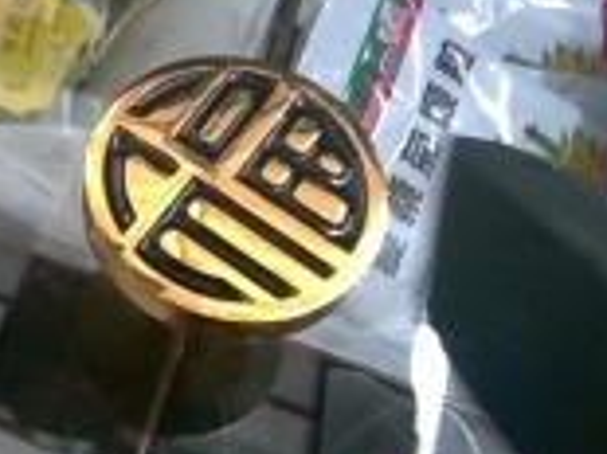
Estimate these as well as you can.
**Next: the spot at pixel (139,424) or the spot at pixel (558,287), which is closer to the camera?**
The spot at pixel (558,287) is the nearer one.

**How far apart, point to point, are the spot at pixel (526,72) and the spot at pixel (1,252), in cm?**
~10.3 centimetres

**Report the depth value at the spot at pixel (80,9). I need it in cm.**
Depth: 17.1 centimetres.

